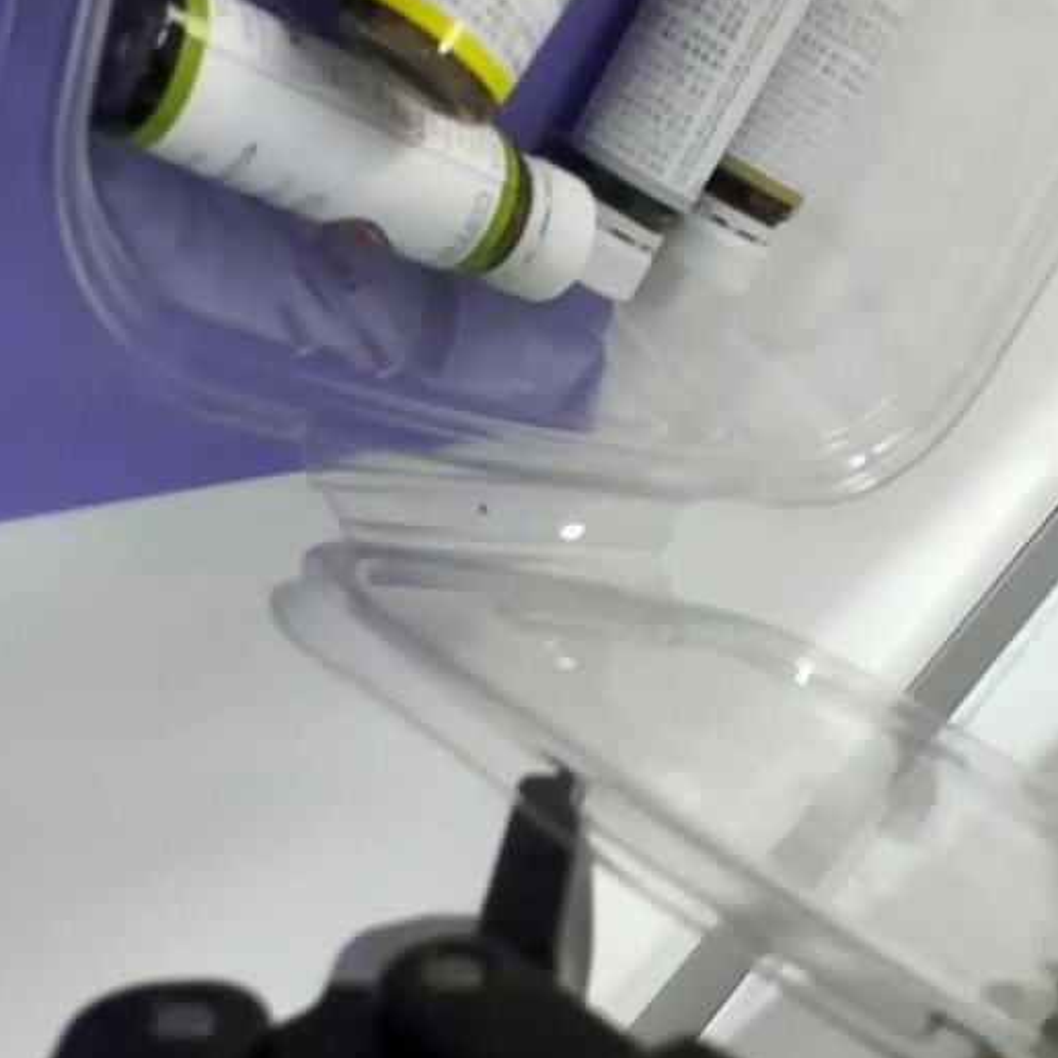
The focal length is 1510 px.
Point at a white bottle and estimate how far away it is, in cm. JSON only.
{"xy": [693, 58], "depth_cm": 24.8}
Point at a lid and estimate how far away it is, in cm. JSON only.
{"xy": [722, 243], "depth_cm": 29.7}
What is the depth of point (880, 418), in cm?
37.7
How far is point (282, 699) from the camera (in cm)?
31.5
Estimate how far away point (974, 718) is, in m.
0.507
